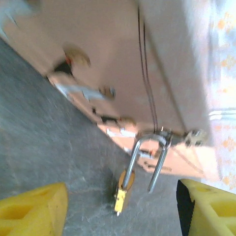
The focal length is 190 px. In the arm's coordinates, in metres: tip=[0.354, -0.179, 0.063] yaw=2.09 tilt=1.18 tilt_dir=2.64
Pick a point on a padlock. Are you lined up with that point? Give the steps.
Padlock: at (125, 182)
Going straight down, the gripper lands at: (50, 179)
Error right in the picture ≈ 0.055 m
Error up in the picture ≈ -0.014 m
Picture right, in the arm's axes = (cos(yaw), sin(yaw)) = (cos(2.09), sin(2.09)) = (-0.496, 0.868)
Picture up, in the arm's axes = (-sin(yaw), cos(yaw)) = (-0.868, -0.496)
Move = error right × picture right + error up × picture up = 0.055 × (-0.496, 0.868) + (-0.014) × (-0.868, -0.496) = (-0.015, 0.055) m
New position = tip + move = (0.354, -0.179) + (-0.015, 0.055) = (0.339, -0.124) m
Length of the move = √((-0.015)² + 0.055²) = 0.057 m
Lined up (within 0.02 m)? 0.057 ≥ 0.02, so no
